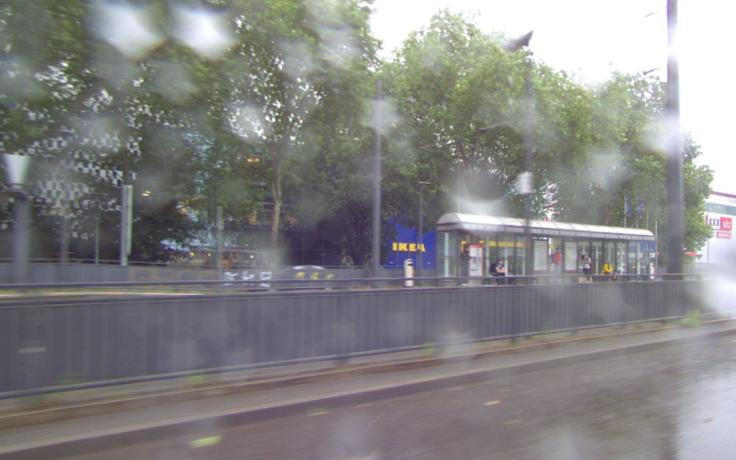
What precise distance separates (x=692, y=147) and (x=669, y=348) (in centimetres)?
4856

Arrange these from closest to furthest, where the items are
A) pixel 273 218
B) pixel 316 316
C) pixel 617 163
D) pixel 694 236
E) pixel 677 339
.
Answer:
pixel 316 316 < pixel 677 339 < pixel 273 218 < pixel 617 163 < pixel 694 236

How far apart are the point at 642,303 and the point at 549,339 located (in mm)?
2746

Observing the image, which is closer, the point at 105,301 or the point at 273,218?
the point at 105,301

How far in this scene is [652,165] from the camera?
46002 millimetres

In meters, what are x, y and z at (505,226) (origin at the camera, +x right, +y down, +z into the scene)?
(6.57, -0.17, 22.67)

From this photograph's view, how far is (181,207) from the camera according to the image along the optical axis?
38014 millimetres

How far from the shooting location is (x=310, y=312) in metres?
5.08

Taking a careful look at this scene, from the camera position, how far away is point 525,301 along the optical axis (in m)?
7.01

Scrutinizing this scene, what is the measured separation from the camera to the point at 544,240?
87.9 feet

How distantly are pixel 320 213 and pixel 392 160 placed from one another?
13.2 meters

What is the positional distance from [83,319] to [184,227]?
36.1m

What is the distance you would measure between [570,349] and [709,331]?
13.8ft

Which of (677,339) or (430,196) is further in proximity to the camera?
(430,196)

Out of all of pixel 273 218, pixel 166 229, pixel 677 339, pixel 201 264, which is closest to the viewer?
pixel 677 339

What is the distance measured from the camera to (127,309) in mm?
12660

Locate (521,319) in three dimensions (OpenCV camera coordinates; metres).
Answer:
(2.28, 1.28, 6.96)

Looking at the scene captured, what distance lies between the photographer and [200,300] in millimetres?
13675

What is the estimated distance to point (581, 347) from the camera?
6.80 m

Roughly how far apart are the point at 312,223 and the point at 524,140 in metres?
47.1

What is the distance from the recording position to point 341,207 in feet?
137

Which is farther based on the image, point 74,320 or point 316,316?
point 316,316

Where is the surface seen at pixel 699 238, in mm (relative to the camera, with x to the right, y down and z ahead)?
(48331, 1259, 68480)
